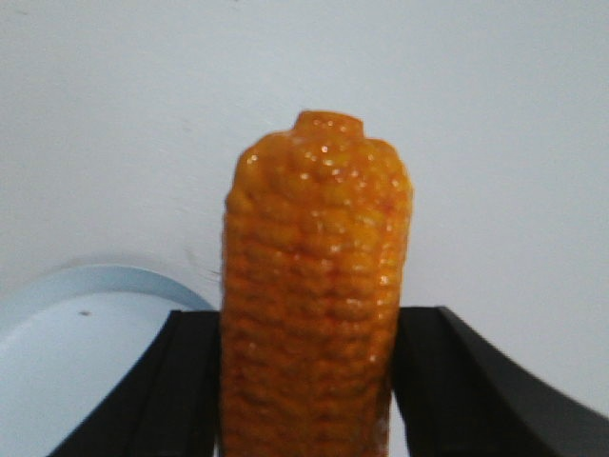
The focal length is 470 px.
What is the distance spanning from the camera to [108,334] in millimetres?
275

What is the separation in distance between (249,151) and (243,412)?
0.181ft

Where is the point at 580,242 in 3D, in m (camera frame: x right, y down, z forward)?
(0.176, 0.016, 0.298)

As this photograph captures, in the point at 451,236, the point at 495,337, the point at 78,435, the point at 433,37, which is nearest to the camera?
the point at 78,435

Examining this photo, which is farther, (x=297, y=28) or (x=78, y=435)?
(x=297, y=28)

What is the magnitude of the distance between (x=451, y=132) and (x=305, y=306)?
26.7 centimetres

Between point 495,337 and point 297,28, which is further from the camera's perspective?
point 297,28

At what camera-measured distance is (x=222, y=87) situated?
339 millimetres

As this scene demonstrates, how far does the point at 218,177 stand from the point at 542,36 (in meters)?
0.27

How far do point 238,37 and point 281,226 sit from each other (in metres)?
0.30

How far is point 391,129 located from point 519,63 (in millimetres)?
112

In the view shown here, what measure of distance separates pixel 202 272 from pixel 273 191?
0.679 feet

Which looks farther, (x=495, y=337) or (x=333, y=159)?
(x=495, y=337)

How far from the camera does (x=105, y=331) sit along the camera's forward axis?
0.903ft

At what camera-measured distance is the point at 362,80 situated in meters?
0.34

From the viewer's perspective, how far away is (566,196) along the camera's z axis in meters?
0.31

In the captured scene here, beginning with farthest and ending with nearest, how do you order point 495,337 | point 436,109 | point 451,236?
point 436,109, point 451,236, point 495,337

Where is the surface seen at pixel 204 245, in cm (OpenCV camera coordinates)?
(-6.1, 1.7, 29.6)

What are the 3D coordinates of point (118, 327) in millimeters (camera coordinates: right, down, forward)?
(-107, 64, 276)

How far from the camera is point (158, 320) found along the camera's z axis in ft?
0.91

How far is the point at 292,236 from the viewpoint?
0.09 m

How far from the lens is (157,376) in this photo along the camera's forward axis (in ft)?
0.29

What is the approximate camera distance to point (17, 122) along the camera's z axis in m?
0.33
